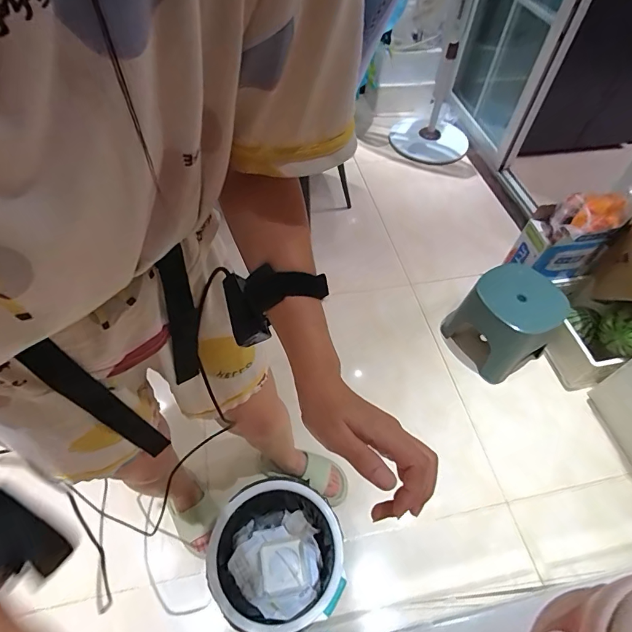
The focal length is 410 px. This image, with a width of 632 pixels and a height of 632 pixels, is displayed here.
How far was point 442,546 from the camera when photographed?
1.099 m

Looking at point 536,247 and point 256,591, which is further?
point 536,247

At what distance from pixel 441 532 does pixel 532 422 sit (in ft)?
1.503

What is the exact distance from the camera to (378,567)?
103.3 cm

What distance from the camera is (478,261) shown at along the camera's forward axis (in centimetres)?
158.0

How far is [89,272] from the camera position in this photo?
0.259 m

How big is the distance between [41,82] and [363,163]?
200.3 centimetres

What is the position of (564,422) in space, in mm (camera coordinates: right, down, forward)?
(780, 333, 1288)

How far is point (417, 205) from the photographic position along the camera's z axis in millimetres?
1896

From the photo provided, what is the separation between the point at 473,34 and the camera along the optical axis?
2.169 metres

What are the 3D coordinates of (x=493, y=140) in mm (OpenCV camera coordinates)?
(915, -905, 2118)

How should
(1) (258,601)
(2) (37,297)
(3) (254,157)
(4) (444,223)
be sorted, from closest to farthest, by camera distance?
1. (2) (37,297)
2. (3) (254,157)
3. (1) (258,601)
4. (4) (444,223)

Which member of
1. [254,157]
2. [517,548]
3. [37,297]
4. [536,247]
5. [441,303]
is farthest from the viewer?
[441,303]

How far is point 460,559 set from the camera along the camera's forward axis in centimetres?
107.6

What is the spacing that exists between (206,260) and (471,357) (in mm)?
1163

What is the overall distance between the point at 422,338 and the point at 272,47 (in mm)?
1339

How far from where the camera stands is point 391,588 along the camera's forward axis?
1.006m

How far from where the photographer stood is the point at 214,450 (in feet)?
3.873

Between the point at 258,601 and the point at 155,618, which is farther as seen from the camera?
the point at 155,618

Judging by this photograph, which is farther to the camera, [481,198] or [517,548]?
[481,198]

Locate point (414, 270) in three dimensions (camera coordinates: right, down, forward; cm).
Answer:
(40.1, -18.4, 166.9)

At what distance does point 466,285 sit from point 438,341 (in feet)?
0.786

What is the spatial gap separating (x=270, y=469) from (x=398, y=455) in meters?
0.914
